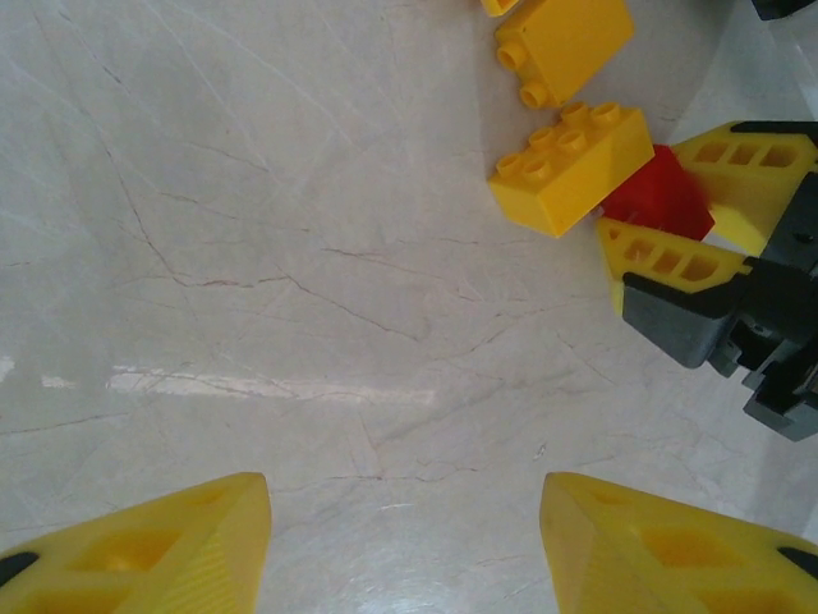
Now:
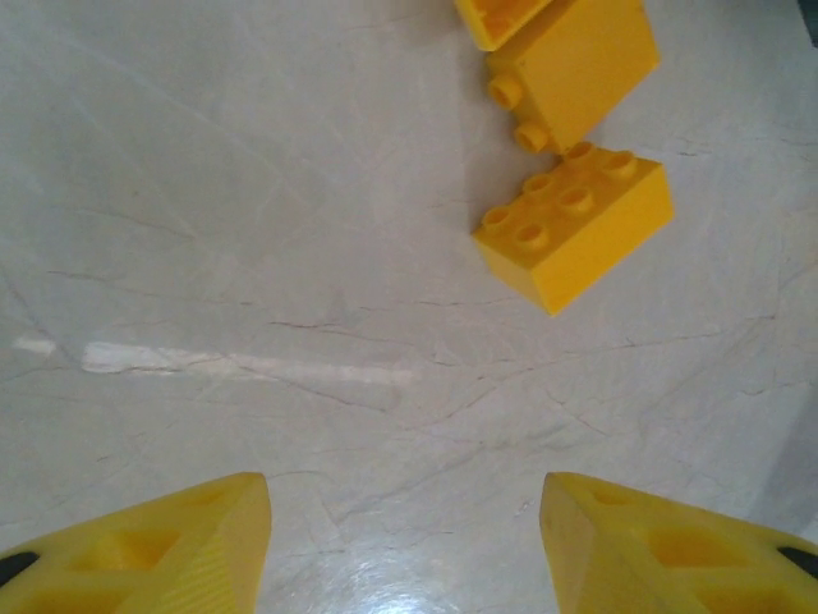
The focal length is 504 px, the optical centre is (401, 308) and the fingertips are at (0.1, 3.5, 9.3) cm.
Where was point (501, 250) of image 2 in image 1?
[512, 185]
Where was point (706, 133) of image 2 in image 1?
[681, 101]
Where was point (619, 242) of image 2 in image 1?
[608, 174]
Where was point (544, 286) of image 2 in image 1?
[548, 206]
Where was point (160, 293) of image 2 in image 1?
[240, 217]
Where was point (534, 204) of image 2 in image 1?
[538, 151]
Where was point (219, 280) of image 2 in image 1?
[285, 208]
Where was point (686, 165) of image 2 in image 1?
[666, 127]
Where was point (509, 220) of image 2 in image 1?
[518, 162]
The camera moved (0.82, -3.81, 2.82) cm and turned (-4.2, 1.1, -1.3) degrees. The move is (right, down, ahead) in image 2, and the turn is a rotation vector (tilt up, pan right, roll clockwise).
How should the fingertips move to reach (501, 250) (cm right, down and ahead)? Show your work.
Same point in image 1: (512, 185)
Lens distortion: small
Without the rotation = (512, 185) rotated by (4.2, -1.1, 1.3) degrees = (507, 148)
Disparity in y = 148 - 250 = -102 px
Pixels from centre = 148 - 308 = -160 px
Depth = (focal length · move down - pixels from centre · move ahead) / disparity = (504 · (-3.81) - (-160) · 2.82) / (-102) = (-1920.24 - (-451.2)) / (-102) = -1469.04 / (-102) = 14.4 cm
Right of the camera = (x - centre x) · depth / focal length = (501 - 401) · 14.4 / 504 = 2.9 cm
Down from the camera = (y - centre y) · depth / focal length = (250 - 308) · 14.4 / 504 = -1.7 cm
From the fingertips = (right, down, depth) - fingertips = (2.9, -1.7, 14.4) - (0.1, 3.5, 9.3) = (2.8, -5.2, 5.1) cm
Would the fingertips close on that exact spot? no
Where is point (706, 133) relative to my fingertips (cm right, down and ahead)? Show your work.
Same point in image 1: (681, 101)
Lens distortion: small
Without the rotation = (681, 101) rotated by (4.2, -1.1, 1.3) degrees = (683, 65)
Disparity in y = 65 - 133 = -68 px
Pixels from centre = 65 - 308 = -243 px
Depth = (focal length · move down - pixels from centre · move ahead) / disparity = (504 · (-3.81) - (-243) · 2.82) / (-68) = (-1920.24 - (-685.26)) / (-68) = -1234.98 / (-68) = 18.2 cm
Right of the camera ≈ 11.2 cm
Down from the camera ≈ -6.4 cm
From the fingertips = (right, down, depth) - fingertips = (11.2, -6.4, 18.2) - (0.1, 3.5, 9.3) = (11.1, -9.9, 8.9) cm
Would the fingertips close on that exact spot? no
